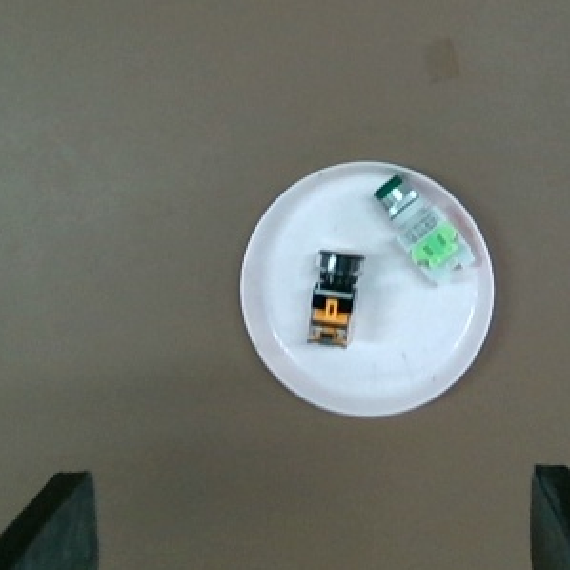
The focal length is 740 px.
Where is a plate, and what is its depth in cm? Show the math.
Pixel: (420, 330)
Opposite edges: (366, 162), (366, 416)
Span in the image = 416 − 162 = 254 px
True span ≈ 18.6 cm
Depth = focal length × true span ÷ span in the image = 740 × 18.6 ÷ 254 = 54.2 cm
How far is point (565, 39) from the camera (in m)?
0.538
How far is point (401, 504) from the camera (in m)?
0.550
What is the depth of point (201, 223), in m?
0.566
